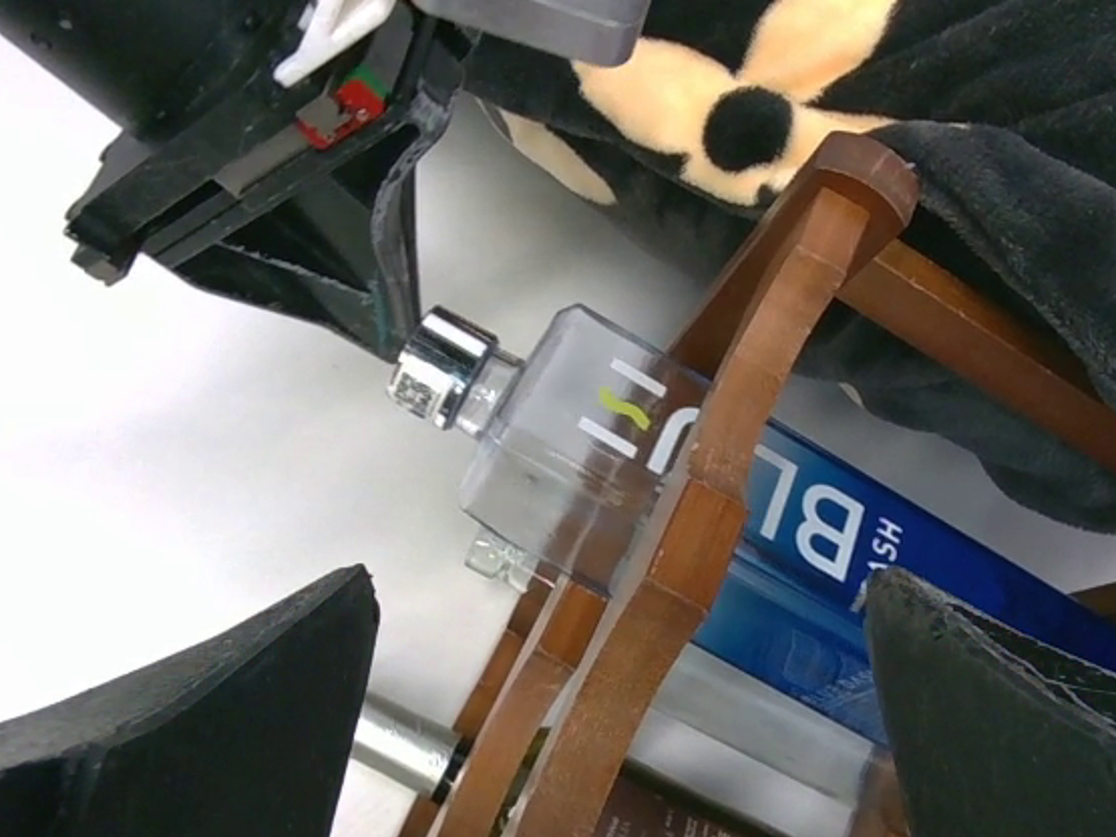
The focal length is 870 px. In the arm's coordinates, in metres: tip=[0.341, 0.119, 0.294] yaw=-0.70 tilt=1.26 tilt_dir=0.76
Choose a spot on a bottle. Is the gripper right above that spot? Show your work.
Bottle: at (584, 431)
Where the gripper would land: (434, 714)
Offset right in the image ≈ 0.018 m
Offset up in the image ≈ 0.066 m
Image right, in the arm's axes = (cos(yaw), sin(yaw)) = (cos(-0.70), sin(-0.70)) = (0.765, -0.644)
Image up, in the arm's axes = (-sin(yaw), cos(yaw)) = (0.644, 0.765)
Move = offset right × image right + offset up × image up = 0.018 × (0.765, -0.644) + 0.066 × (0.644, 0.765) = (0.056, 0.039) m
Target = tip + move = (0.341, 0.119) + (0.056, 0.039) = (0.397, 0.158) m
Length of the move = √(0.056² + 0.039²) = 0.068 m
Lined up (within 0.02 m)? 0.068 ≥ 0.02, so no
